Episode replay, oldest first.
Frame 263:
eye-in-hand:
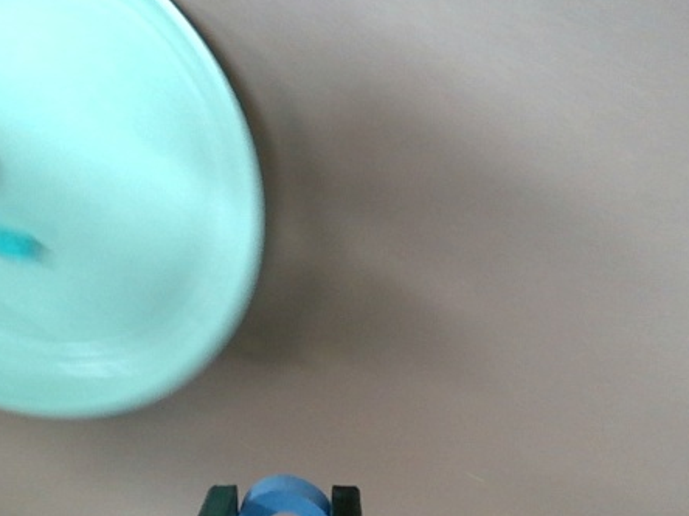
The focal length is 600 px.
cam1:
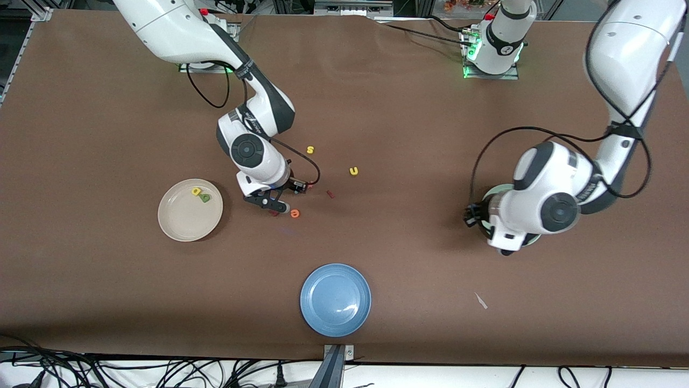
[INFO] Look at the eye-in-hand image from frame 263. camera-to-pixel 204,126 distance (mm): 228
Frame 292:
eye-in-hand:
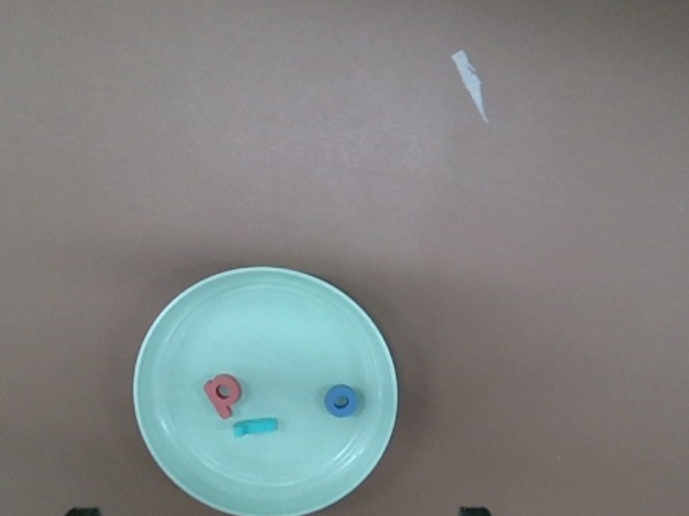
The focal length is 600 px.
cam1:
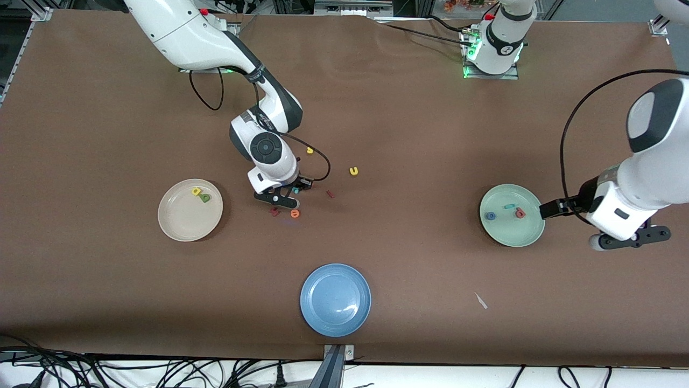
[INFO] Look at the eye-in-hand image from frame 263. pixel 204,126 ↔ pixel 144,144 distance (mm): 27
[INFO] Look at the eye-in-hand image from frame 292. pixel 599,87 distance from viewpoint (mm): 448
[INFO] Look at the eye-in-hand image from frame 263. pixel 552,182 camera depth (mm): 238
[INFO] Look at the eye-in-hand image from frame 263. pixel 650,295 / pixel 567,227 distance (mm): 47
